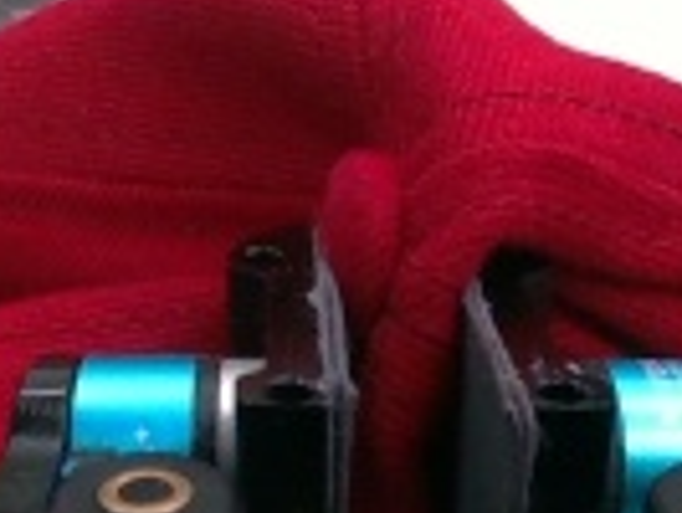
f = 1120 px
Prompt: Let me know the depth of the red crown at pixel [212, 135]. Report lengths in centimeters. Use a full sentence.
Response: Measured from the camera, the red crown at pixel [212, 135] is 12.6 centimeters away.

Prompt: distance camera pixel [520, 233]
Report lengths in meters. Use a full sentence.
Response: The camera sees pixel [520, 233] at a depth of 0.095 meters.

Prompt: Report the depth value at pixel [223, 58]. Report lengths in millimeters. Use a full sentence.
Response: From the viewpoint of this photo, pixel [223, 58] is 119 millimeters away.

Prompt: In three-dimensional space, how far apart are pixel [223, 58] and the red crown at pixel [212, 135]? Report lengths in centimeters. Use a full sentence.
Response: Measured point to point, pixel [223, 58] and the red crown at pixel [212, 135] are 1.1 centimeters apart.

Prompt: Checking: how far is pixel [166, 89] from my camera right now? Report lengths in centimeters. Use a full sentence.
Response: Pixel [166, 89] is at a depth of 12.4 centimeters.

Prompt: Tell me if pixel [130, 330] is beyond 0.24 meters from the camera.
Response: nope

